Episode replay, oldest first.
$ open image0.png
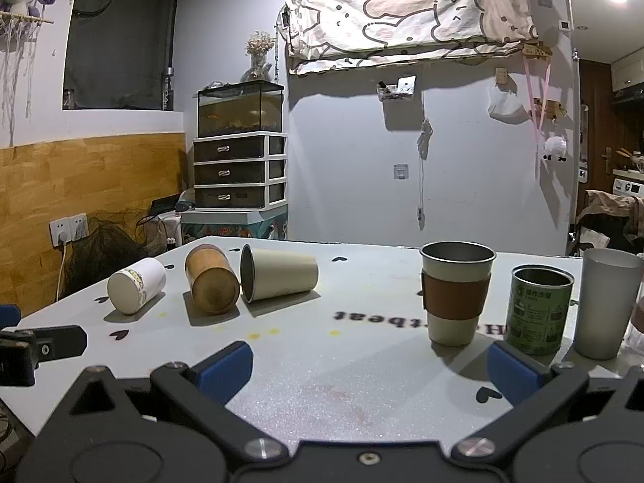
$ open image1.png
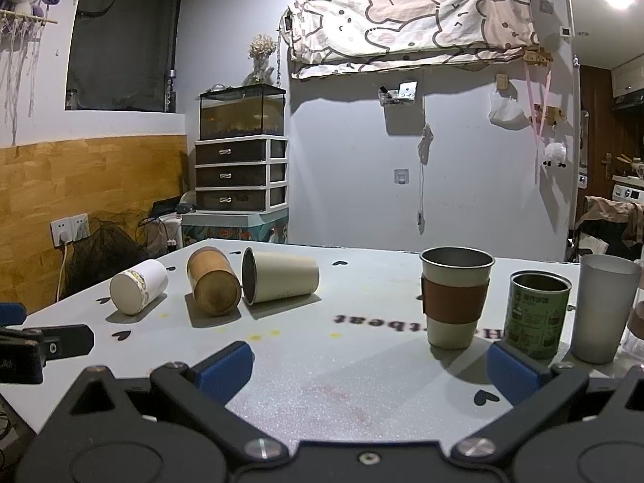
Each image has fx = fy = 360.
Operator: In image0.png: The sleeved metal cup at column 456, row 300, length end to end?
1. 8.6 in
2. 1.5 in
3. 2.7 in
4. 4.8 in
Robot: 4
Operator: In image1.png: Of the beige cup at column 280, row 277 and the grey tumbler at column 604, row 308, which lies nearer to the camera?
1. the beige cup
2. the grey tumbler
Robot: 2
